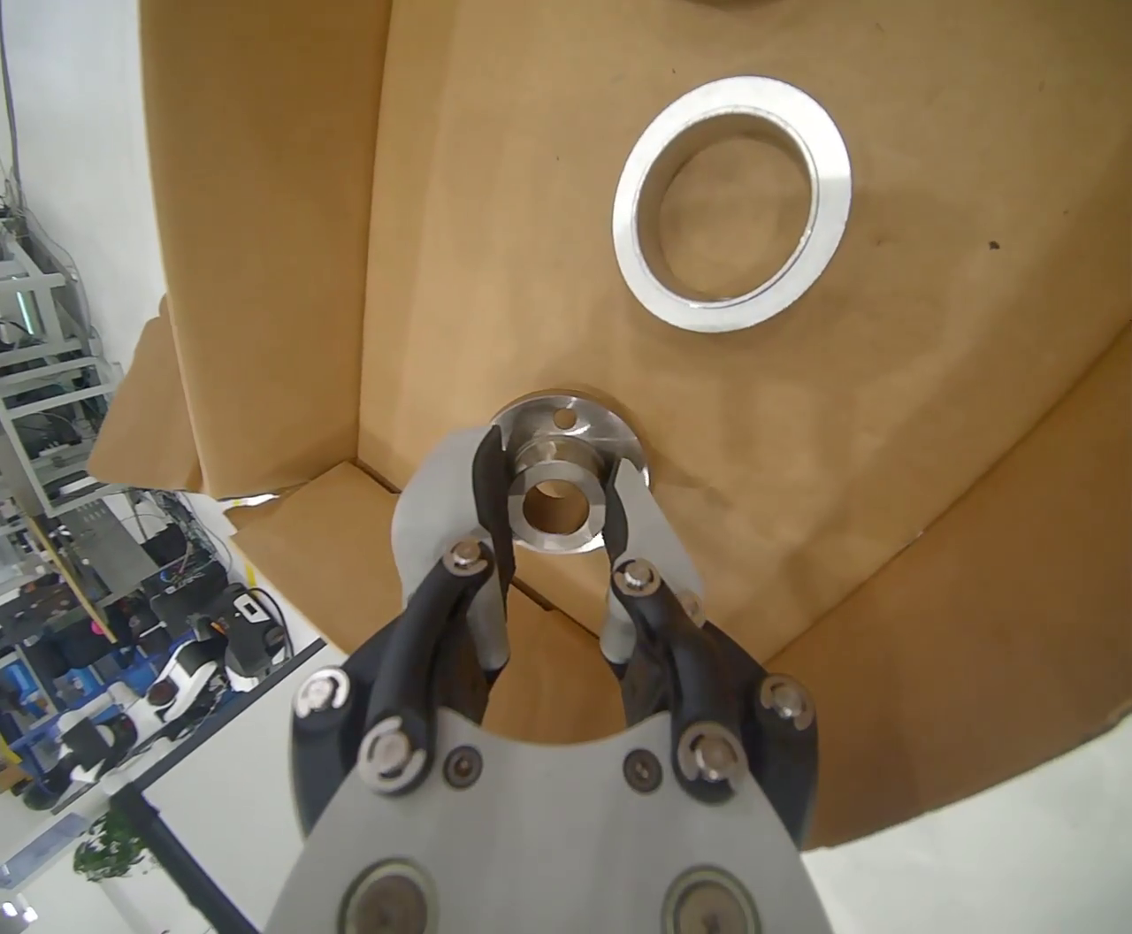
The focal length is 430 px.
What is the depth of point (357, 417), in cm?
20.3
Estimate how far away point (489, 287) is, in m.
0.140
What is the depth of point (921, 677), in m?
0.081
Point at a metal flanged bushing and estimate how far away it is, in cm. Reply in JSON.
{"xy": [713, 111], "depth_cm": 8.3}
